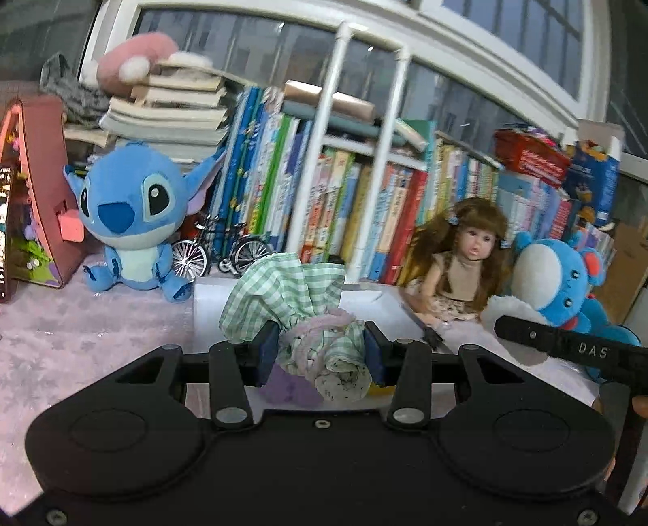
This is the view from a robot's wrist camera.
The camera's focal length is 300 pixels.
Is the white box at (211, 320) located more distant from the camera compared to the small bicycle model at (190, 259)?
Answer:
No
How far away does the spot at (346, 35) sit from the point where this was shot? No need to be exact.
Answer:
~16 in
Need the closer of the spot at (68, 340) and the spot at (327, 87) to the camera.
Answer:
The spot at (68, 340)
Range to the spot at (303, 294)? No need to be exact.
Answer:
~6 in
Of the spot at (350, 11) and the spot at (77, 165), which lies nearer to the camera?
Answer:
The spot at (77, 165)
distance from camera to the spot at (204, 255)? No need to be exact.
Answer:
~16 in
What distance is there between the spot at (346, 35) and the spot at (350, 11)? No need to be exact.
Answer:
~8 in
